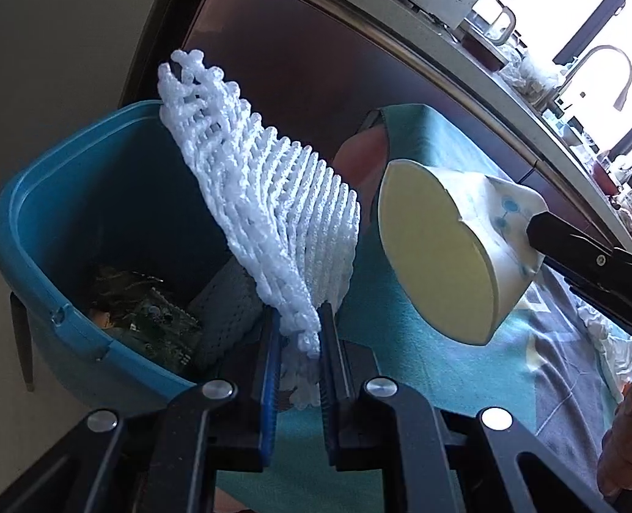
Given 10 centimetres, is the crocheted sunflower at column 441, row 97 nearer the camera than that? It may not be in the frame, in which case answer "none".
none

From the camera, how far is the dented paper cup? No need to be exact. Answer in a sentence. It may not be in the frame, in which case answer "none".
The camera is 15 centimetres from the dented paper cup.

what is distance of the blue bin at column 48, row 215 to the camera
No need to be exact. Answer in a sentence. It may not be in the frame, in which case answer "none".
I'd estimate 20 centimetres.

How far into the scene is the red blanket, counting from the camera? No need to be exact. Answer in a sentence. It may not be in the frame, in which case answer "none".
none

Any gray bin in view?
No.

